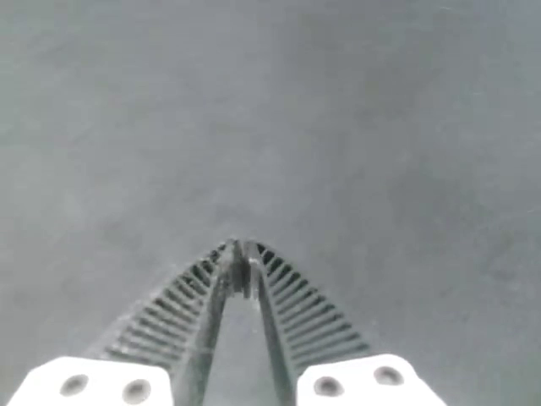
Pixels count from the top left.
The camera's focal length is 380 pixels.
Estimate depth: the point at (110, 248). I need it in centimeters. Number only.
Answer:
22.2
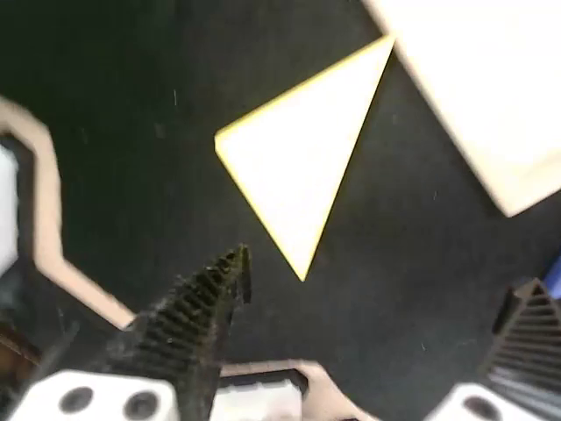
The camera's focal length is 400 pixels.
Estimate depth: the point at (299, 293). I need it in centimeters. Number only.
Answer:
18.6
